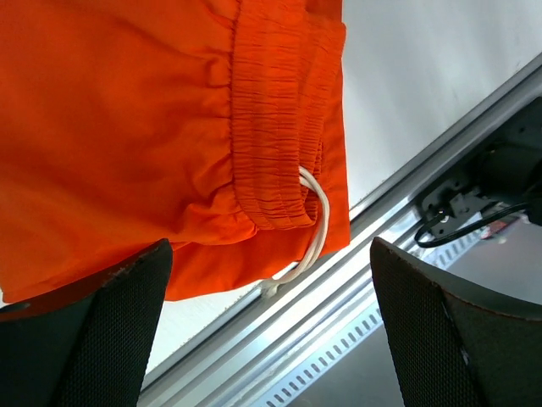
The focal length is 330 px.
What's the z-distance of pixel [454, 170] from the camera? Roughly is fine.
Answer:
That's 37 cm.
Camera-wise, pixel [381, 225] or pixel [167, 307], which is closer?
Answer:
Pixel [167, 307] sits closer.
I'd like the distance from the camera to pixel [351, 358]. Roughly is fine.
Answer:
Roughly 41 cm from the viewpoint.
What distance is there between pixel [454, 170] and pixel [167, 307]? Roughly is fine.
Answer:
33 cm
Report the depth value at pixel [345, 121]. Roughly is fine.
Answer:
31 cm from the camera.
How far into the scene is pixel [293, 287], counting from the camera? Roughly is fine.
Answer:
35 cm, roughly.
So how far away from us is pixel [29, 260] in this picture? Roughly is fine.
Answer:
I'd estimate 23 cm.
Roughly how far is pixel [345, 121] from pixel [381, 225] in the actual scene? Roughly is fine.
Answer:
12 cm or so.
